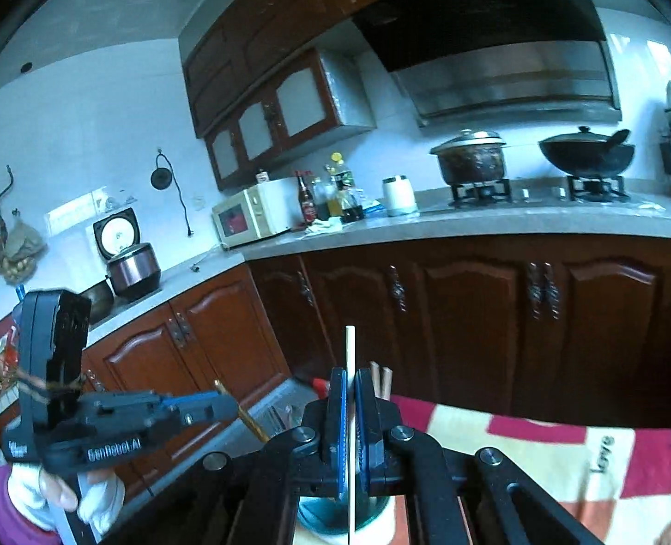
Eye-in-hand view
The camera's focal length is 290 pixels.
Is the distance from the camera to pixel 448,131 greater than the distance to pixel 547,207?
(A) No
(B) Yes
(B)
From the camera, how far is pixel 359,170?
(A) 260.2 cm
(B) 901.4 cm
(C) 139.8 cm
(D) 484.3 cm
(C)
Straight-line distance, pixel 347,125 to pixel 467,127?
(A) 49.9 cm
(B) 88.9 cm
(A)
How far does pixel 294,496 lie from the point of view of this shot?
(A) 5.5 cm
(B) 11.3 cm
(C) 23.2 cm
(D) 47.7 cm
(A)
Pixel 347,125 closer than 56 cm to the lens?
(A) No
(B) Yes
(A)
